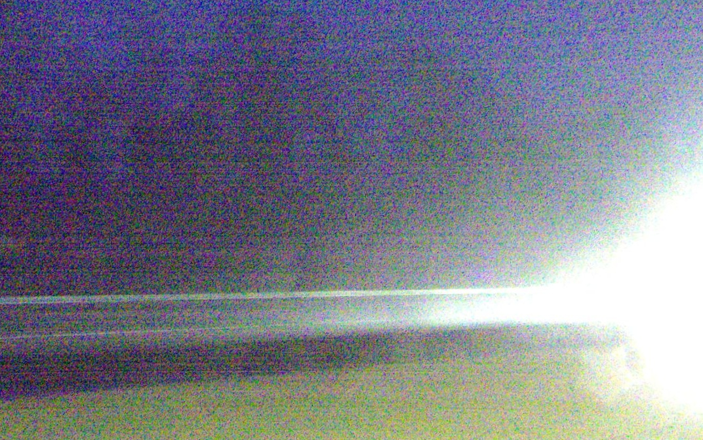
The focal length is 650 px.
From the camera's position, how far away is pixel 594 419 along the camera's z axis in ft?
15.0

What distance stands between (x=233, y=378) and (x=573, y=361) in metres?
2.55

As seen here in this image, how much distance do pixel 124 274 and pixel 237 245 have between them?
9.37 meters

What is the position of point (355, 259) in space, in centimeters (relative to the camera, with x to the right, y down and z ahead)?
(16, 281, 4764)

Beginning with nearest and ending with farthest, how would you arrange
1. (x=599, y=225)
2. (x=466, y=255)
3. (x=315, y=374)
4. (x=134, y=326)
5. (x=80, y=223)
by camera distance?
(x=315, y=374) < (x=134, y=326) < (x=80, y=223) < (x=466, y=255) < (x=599, y=225)

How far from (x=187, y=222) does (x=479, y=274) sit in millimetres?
26468

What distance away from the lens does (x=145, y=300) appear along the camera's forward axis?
30412 millimetres

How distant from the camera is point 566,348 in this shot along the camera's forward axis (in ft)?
14.8

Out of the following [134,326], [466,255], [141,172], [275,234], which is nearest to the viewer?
[134,326]

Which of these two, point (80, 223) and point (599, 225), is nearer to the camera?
point (80, 223)

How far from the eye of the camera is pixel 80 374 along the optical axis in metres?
3.15

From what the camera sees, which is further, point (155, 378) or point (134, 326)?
point (134, 326)

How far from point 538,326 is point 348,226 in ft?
146

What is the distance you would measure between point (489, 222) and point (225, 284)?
26789mm

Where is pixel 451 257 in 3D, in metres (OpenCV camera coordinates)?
(8.16, 3.03, 55.78)

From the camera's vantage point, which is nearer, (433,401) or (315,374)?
(315,374)

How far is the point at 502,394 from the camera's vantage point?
4043 mm

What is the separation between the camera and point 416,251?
177 ft

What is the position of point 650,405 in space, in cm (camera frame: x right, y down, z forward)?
(216, 131, 506)

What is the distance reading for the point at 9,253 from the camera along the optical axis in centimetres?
3126

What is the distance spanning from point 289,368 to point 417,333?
2.77 meters

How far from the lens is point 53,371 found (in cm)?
346

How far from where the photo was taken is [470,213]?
184 feet
